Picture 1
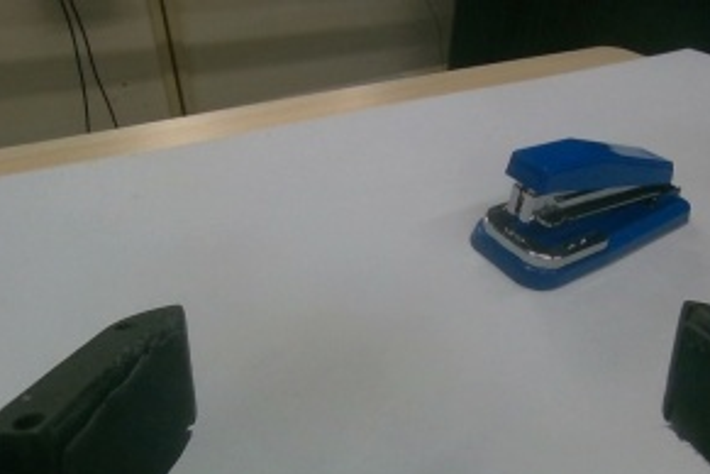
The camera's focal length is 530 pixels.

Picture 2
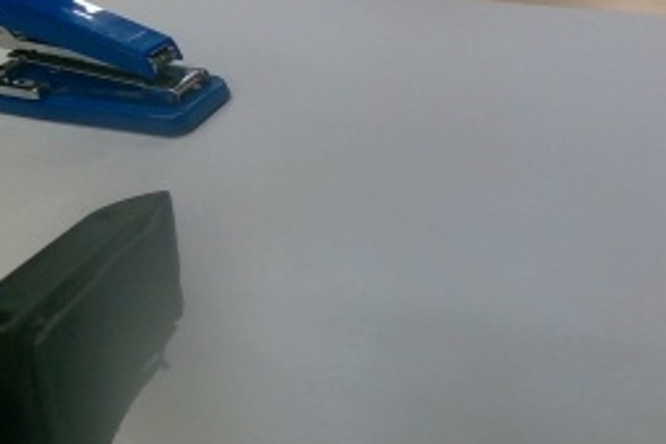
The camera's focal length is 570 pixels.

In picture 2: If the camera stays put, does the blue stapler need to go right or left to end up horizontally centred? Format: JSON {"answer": "right"}
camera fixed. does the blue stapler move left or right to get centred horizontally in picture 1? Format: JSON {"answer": "left"}
